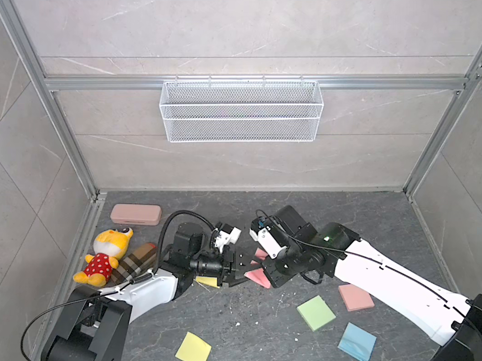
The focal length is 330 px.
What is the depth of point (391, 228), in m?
1.130
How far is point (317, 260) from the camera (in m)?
0.541
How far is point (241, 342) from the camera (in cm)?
87.8
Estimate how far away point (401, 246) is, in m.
1.086
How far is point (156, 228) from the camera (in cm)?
112.3
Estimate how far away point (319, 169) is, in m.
1.207
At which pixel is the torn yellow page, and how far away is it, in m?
(193, 350), 0.867 m
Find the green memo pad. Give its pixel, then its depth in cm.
(316, 312), 92.7 cm
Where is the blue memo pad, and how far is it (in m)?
(360, 343), 0.866 m
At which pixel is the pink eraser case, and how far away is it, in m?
(147, 214), 1.126 m
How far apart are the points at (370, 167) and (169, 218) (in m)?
0.787
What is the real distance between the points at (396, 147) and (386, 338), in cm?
62.9
